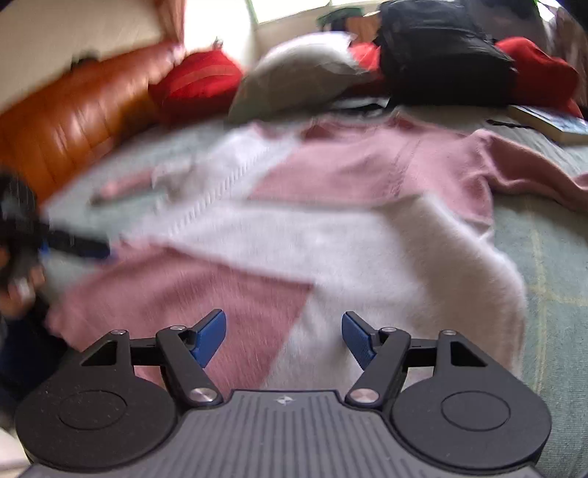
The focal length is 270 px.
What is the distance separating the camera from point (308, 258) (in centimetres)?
21.6

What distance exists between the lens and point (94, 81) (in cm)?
93.0

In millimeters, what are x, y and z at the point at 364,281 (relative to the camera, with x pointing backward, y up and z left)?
(-184, -20, -56)

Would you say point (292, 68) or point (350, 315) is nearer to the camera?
point (350, 315)

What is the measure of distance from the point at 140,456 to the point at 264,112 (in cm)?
79.5

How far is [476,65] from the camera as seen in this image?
362mm

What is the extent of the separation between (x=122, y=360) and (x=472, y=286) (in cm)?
17.4

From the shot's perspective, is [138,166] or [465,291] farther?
[138,166]

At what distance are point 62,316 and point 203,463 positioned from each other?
0.338m

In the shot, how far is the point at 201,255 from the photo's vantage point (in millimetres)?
254

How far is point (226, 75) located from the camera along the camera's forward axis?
3.332 feet

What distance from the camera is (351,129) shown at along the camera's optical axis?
0.435 m

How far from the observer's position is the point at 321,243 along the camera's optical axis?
225mm

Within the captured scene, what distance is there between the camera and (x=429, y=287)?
0.161 metres

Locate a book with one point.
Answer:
[554,122]

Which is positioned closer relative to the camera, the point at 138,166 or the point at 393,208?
the point at 393,208

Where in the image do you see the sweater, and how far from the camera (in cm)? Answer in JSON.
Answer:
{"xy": [330, 228], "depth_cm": 23.6}

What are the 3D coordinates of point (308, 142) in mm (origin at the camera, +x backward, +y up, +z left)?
(-412, 177, -40)

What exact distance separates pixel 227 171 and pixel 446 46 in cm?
53.3
